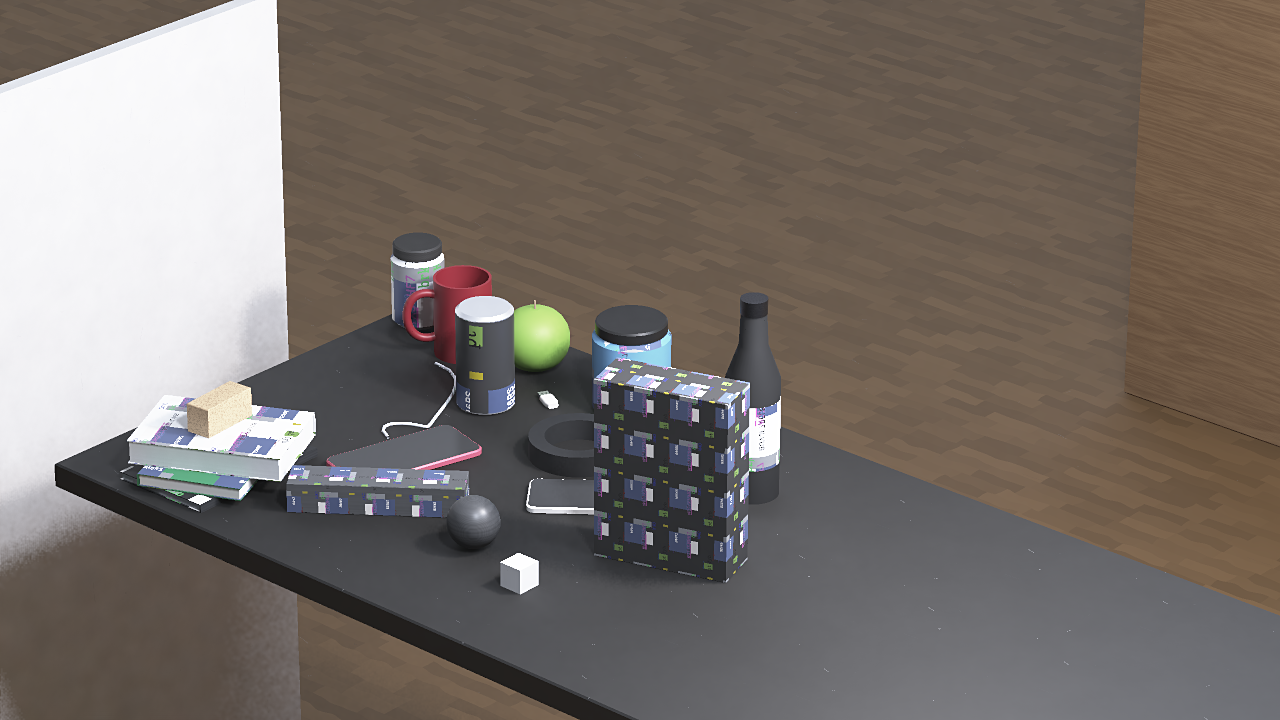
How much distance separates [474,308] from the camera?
4.957 m

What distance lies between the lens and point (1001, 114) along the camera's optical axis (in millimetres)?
7773

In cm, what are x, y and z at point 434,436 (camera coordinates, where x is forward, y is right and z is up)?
(492.1, -22.8, -8.5)

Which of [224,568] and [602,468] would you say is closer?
[602,468]

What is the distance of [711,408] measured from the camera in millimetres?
4550

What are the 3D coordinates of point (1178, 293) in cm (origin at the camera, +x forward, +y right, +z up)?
(661.6, 80.2, 9.9)

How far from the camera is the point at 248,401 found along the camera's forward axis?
191.17 inches

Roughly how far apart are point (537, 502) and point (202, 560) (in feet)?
2.812

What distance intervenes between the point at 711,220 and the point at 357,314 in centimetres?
67.8

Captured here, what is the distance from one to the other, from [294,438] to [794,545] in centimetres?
56.1

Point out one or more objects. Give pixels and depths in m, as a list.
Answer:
- bottle (762, 397): 4.738 m

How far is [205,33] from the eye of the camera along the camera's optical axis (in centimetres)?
524.7

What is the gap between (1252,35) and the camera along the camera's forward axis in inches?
250.80

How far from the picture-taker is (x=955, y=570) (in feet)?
15.273

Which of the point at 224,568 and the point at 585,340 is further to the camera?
the point at 585,340

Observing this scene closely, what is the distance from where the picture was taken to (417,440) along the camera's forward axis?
4912mm

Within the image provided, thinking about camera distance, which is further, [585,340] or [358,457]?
[585,340]

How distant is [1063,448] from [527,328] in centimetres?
171.5
